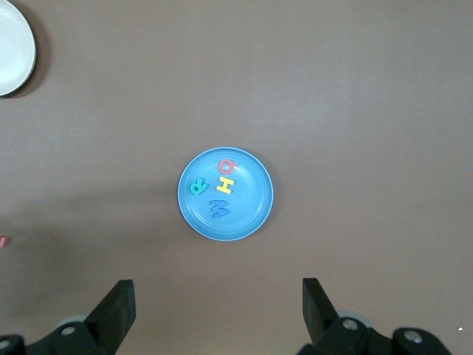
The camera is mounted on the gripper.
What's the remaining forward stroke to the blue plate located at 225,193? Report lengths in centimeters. About 44.6 cm.
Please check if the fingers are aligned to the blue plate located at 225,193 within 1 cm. No.
